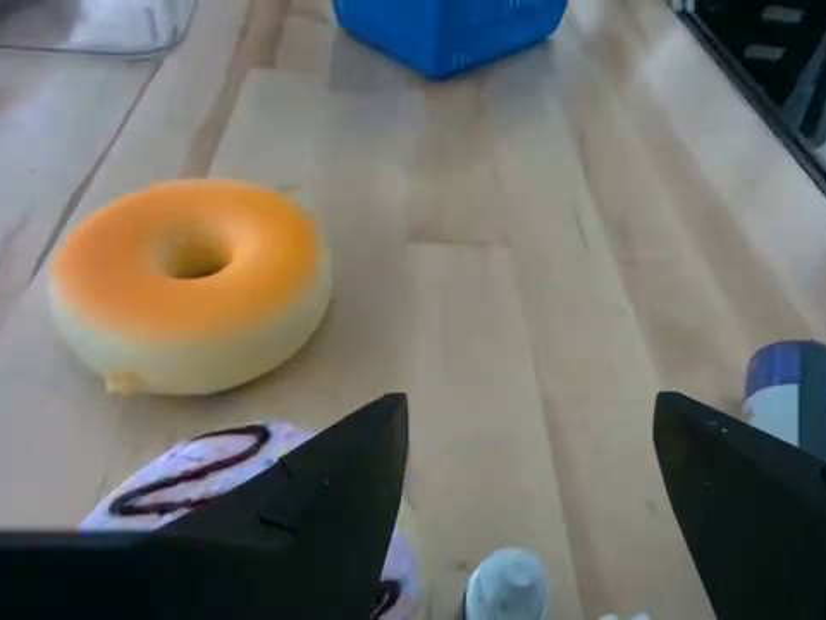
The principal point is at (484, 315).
**State the position of the small bottle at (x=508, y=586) relative to the fingertips of the gripper as x, y, z values in inches, with the camera axes being x right, y down, z forward.**
(-0.2, 1.3, -0.1)

**Using the camera's axis convention (x right, y down, z forward), give the vector in inches that goes from the gripper's fingertips to the orange doughnut.**
(-3.8, -1.1, 2.2)

